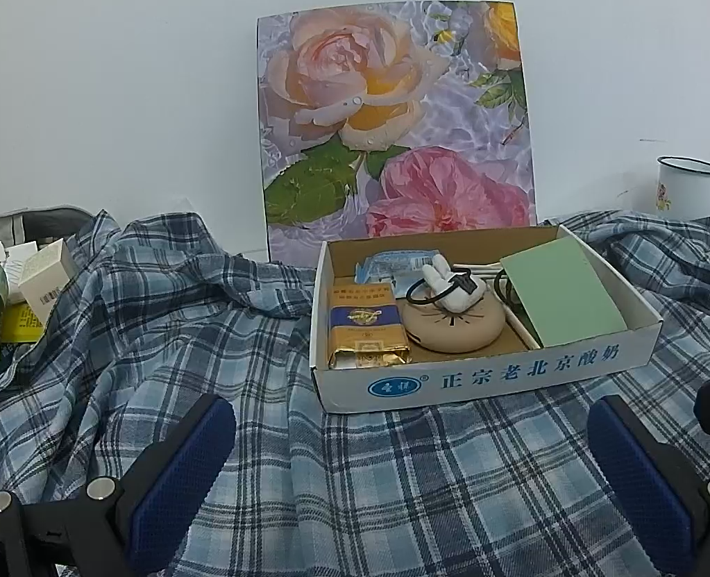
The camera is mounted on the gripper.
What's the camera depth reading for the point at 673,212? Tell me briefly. Somewhere near 44.3 cm.
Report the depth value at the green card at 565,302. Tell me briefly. Around 29.0 cm.
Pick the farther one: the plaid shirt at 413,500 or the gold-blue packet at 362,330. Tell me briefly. The gold-blue packet sits farther back.
